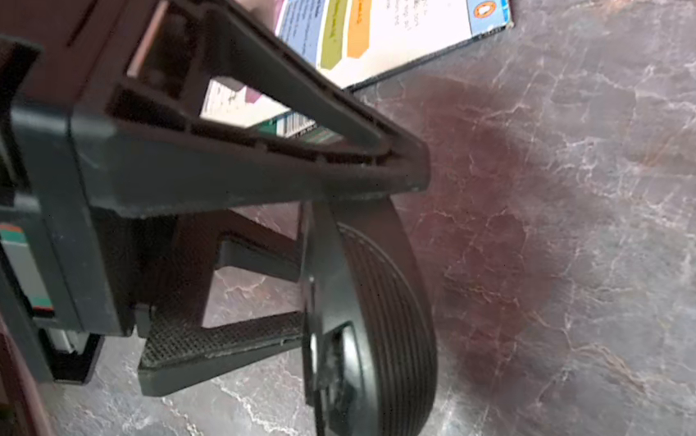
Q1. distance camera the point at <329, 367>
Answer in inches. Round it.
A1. 5 inches

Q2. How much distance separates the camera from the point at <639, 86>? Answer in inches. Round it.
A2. 9 inches

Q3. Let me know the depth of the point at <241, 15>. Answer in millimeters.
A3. 160 millimeters

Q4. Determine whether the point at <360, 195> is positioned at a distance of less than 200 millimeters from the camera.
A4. yes

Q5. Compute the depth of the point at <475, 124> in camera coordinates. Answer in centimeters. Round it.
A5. 28 centimeters

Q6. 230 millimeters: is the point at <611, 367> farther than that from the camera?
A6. no

